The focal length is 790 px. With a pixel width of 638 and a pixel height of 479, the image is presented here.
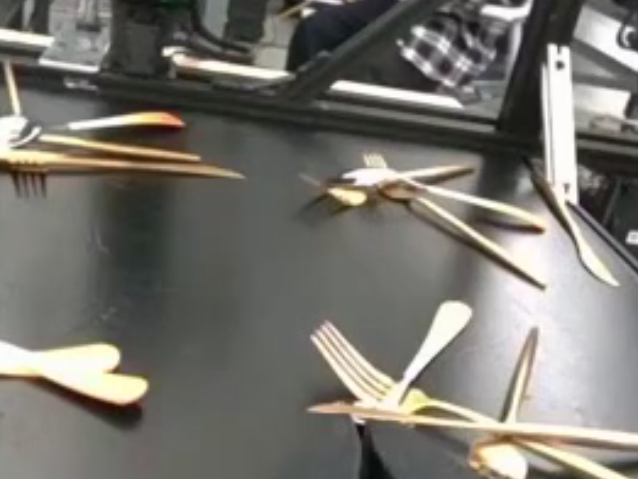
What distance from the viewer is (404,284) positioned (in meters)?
0.474

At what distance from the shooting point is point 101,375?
0.332m

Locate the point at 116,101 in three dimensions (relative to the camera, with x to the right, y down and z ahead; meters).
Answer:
(-0.171, -0.115, 0.672)

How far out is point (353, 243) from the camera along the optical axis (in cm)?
51.3

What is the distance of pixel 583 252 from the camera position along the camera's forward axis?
57.4 centimetres

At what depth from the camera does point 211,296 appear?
1.365 feet

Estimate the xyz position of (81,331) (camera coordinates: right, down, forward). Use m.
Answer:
(-0.111, 0.043, 0.364)

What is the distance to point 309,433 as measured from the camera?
0.330 meters

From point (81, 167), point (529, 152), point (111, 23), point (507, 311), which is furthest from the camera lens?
point (529, 152)

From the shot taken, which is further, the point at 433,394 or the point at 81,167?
the point at 81,167

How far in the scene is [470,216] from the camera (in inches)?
23.76

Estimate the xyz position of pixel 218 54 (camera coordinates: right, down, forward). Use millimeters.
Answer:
(-99, -178, 786)

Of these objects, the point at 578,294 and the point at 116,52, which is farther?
the point at 116,52

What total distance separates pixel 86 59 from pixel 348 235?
1.094 feet

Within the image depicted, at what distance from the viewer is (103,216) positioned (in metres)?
0.478

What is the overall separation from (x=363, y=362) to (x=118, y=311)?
12.3 centimetres

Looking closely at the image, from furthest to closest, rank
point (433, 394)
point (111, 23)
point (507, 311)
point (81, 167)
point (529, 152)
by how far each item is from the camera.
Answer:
point (529, 152) → point (111, 23) → point (81, 167) → point (507, 311) → point (433, 394)

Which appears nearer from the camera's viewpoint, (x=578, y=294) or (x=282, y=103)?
(x=578, y=294)

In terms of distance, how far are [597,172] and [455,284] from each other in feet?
1.197

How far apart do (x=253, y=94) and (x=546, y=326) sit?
363 millimetres

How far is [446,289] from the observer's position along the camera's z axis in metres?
0.482

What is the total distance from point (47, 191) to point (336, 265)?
0.185m

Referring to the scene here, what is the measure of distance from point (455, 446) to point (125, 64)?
49.3 centimetres
